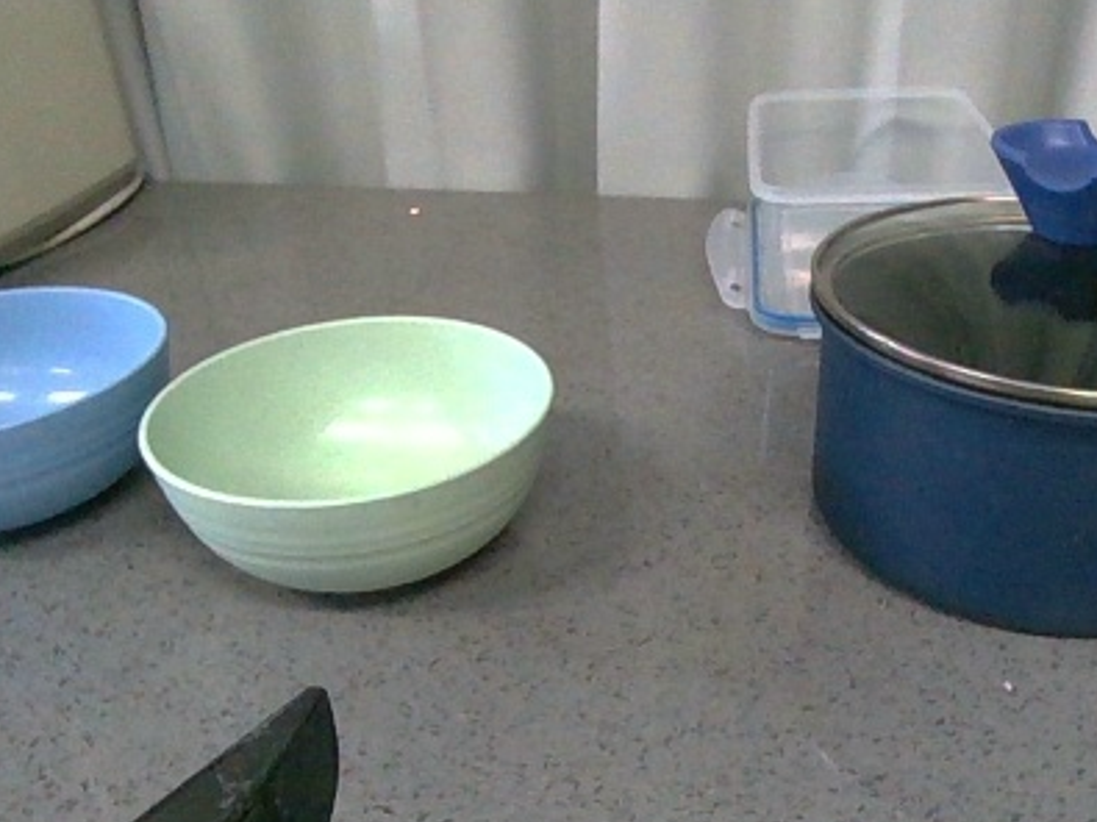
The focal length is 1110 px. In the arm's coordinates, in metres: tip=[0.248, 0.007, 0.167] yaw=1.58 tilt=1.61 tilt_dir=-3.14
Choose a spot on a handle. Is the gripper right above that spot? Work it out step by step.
Handle: pixel (1081, 187)
Where the gripper would land: below the image
Error right in the image: about 0.110 m
Error up in the image: about 0.248 m
Image right, in the arm's axes = (cos(yaw), sin(yaw)) = (cos(1.58), sin(1.58)) = (-0.009, 1.000)
Image up, in the arm's axes = (-sin(yaw), cos(yaw)) = (-1.000, -0.009)
Move = error right * image right + error up * image up = 0.110 * (-0.009, 1.000) + 0.248 * (-1.000, -0.009) = (-0.249, 0.108) m
Target = tip + move = (0.248, 0.007) + (-0.249, 0.108) = (-0.001, 0.115) m
Distance to move = sqrt((-0.249)^2 + 0.108^2) = 0.271 m
Lined up (within 0.02 m)? 0.271 >= 0.02, so no
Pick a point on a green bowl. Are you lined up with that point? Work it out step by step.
Green bowl: pixel (348, 456)
Where the gripper would land: below the image
Error right in the image: about -0.136 m
Error up in the image: about 0.294 m
Image right, in the arm's axes = (cos(yaw), sin(yaw)) = (cos(1.58), sin(1.58)) = (-0.009, 1.000)
Image up, in the arm's axes = (-sin(yaw), cos(yaw)) = (-1.000, -0.009)
Move = error right * image right + error up * image up = -0.136 * (-0.009, 1.000) + 0.294 * (-1.000, -0.009) = (-0.293, -0.139) m
Target = tip + move = (0.248, 0.007) + (-0.293, -0.139) = (-0.045, -0.132) m
Distance to move = sqrt((-0.293)^2 + (-0.139)^2) = 0.324 m
Lined up (within 0.02 m)? 0.324 >= 0.02, so no
